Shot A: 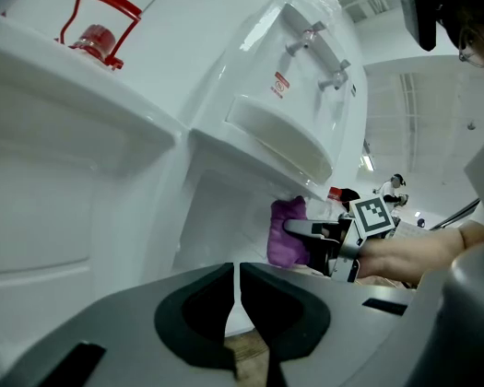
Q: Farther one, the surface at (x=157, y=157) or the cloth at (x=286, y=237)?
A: The cloth at (x=286, y=237)
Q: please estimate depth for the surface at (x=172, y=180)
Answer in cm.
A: Approx. 13.7 centimetres
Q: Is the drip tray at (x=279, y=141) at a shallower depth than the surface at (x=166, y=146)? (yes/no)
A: No
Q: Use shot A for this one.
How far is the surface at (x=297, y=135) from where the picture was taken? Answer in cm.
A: Approx. 15.6 centimetres
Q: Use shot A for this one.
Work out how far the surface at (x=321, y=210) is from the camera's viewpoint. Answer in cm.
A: Approx. 49.3 centimetres
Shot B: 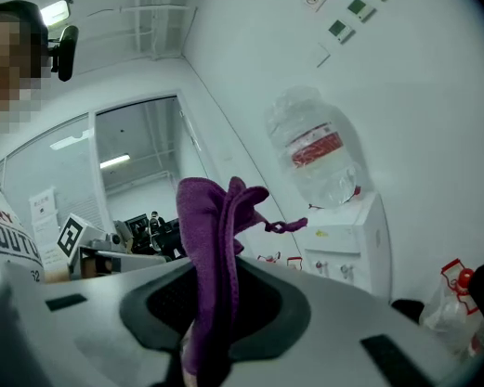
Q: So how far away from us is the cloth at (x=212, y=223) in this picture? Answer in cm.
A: Approx. 9.6 centimetres
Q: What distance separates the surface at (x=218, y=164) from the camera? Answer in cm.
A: Approx. 115.2 centimetres
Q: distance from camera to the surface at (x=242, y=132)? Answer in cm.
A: Approx. 100.7 centimetres
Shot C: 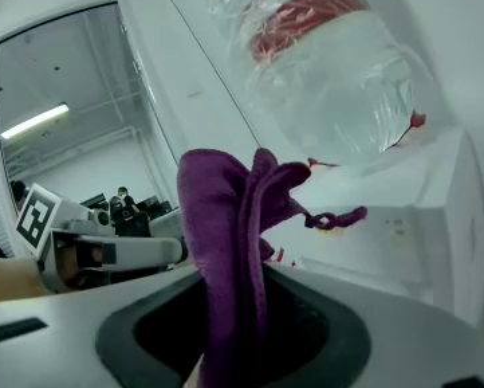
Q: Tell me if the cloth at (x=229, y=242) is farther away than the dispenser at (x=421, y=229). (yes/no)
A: No
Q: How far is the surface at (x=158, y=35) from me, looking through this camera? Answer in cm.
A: Approx. 86.0 centimetres
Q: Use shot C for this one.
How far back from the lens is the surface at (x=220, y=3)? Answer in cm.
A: Approx. 24.3 centimetres
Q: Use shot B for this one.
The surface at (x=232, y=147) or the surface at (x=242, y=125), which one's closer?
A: The surface at (x=242, y=125)
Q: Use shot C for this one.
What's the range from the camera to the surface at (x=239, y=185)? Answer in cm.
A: Approx. 10.6 centimetres
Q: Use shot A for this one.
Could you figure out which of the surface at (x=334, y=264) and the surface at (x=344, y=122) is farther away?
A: The surface at (x=344, y=122)
